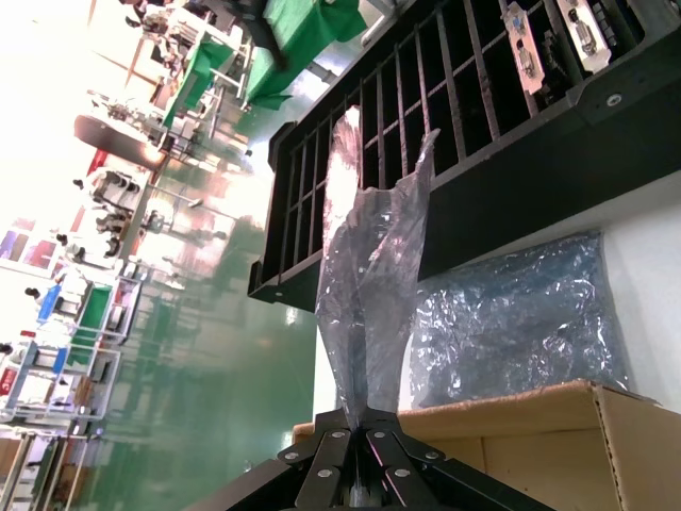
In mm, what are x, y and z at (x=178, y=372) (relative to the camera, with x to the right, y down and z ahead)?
(-1604, 1193, 4186)

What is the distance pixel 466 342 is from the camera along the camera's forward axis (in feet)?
1.584

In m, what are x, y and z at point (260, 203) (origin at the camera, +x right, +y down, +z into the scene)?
(-0.707, -0.453, 3.820)

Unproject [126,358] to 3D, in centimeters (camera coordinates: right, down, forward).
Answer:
(-308.6, 152.7, 605.1)

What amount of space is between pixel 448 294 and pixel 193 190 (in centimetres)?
580.6

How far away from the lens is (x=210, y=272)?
436.1 cm

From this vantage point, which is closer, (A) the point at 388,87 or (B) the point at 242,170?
(A) the point at 388,87

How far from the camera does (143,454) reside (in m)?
4.184

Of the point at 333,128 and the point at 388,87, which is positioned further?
the point at 333,128

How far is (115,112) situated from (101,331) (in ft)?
10.542

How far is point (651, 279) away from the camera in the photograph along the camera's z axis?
0.362 m

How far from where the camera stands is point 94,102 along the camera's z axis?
6210mm

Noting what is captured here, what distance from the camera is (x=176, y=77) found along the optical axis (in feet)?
19.385

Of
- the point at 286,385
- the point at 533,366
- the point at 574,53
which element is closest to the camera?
the point at 574,53

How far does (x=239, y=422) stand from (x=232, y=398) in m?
0.250

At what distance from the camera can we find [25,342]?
5589mm

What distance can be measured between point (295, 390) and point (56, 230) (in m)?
5.842

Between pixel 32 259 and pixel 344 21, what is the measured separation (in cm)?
676.1

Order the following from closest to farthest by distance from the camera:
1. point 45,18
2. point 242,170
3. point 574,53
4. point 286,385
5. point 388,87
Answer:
point 574,53, point 388,87, point 286,385, point 242,170, point 45,18

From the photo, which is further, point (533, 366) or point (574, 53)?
point (533, 366)

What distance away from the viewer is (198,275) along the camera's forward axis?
183.16 inches

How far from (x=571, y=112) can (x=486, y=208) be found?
12.7 cm

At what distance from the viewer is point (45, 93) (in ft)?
19.840
